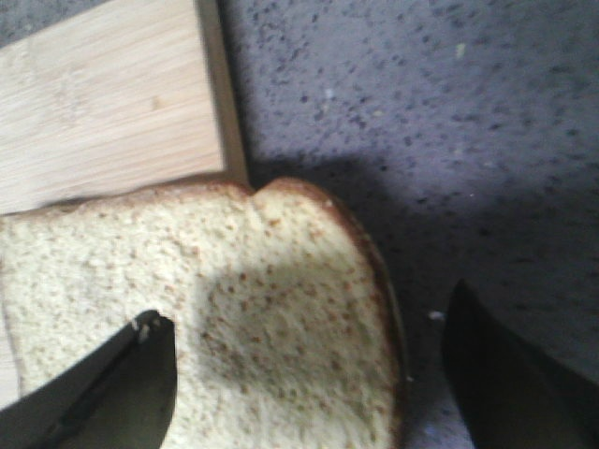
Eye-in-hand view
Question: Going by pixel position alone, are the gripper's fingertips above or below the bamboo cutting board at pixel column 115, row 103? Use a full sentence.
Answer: The gripper's fingertips appear below the bamboo cutting board at pixel column 115, row 103 in the photo.

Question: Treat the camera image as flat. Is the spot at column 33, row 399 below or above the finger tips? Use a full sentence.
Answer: In the camera image, the spot at column 33, row 399 is below the finger tips.

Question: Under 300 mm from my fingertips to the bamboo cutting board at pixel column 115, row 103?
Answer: yes

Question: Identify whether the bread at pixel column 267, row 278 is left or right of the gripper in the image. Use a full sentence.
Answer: Horizontally, the bread at pixel column 267, row 278 is offset from the gripper to the left.

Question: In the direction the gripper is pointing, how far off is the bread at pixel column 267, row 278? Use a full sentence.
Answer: The approach-axis offset between the TCP and the bread at pixel column 267, row 278 is 2.0 cm.

